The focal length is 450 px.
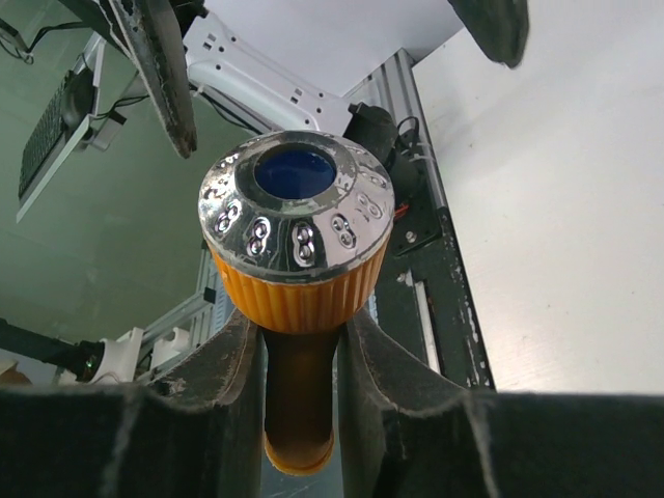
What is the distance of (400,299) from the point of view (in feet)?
1.780

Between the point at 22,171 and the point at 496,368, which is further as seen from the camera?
the point at 22,171

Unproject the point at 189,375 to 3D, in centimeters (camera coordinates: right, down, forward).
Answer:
(-2.6, 2.3, 8.0)

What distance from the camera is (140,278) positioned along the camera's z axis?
166.0 centimetres

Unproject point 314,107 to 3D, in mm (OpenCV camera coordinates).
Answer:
(-20, -156, 492)

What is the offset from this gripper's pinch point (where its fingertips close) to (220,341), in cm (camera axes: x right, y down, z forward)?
(-1.6, 0.4, -5.0)

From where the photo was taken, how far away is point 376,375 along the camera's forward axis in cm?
8.3

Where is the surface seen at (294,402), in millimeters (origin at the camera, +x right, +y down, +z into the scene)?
(-9, 37, 109)

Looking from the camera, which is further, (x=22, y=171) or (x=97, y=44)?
(x=22, y=171)

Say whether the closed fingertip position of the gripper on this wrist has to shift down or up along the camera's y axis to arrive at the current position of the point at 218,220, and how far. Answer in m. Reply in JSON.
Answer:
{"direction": "up", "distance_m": 0.022}

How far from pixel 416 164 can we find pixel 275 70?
22.9 centimetres

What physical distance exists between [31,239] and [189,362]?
1705 mm

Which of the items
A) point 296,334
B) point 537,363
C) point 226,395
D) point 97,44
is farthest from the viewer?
point 97,44

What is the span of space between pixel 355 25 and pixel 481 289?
1.675 ft

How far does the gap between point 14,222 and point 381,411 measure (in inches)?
67.73

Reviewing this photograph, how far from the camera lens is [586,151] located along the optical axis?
0.459 m

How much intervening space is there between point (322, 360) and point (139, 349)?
3.263 ft

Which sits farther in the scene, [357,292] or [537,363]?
[537,363]

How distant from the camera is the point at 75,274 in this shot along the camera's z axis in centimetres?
159.7

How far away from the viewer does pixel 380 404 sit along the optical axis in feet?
0.213

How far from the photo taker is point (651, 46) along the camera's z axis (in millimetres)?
459

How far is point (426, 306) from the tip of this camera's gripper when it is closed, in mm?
385

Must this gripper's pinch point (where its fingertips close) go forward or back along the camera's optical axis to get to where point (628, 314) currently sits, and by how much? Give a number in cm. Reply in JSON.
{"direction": "forward", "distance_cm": 22.3}

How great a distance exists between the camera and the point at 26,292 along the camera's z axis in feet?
5.303

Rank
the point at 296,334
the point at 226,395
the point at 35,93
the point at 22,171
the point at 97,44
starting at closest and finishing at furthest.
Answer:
1. the point at 226,395
2. the point at 296,334
3. the point at 97,44
4. the point at 22,171
5. the point at 35,93

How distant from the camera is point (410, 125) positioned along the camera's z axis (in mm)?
670

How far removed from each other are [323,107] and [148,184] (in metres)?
1.127
